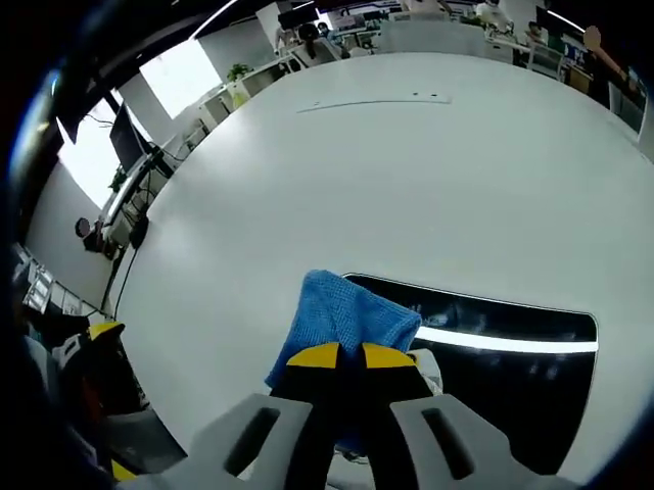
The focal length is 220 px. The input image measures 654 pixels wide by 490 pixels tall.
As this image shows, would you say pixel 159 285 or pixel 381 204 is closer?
pixel 381 204

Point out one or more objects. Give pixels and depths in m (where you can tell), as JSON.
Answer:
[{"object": "white table", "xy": [409, 174], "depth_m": 0.203}, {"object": "blue cloth", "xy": [343, 316], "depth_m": 0.114}, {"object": "mirror", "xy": [511, 357]}]

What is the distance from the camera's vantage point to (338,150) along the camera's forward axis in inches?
10.23

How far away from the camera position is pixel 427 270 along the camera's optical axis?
0.148m

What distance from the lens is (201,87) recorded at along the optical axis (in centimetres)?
292.9

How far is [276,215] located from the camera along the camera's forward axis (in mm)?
227

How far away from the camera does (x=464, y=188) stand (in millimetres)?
175

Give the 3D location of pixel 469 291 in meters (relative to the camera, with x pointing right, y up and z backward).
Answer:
(0.092, -0.030, -0.129)

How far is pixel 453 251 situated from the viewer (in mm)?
149

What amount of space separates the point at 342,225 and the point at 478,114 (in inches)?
11.33

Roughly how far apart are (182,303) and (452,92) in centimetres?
56.1

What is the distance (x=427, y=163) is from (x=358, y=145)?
0.315ft

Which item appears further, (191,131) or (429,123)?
(191,131)

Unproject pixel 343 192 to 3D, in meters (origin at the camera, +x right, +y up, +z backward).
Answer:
(0.005, 0.057, -0.215)

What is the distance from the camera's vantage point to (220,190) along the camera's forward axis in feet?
1.016

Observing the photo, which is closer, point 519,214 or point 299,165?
point 519,214

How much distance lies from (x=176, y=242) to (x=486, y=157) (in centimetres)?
45.7

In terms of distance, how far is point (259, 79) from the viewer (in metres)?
2.777
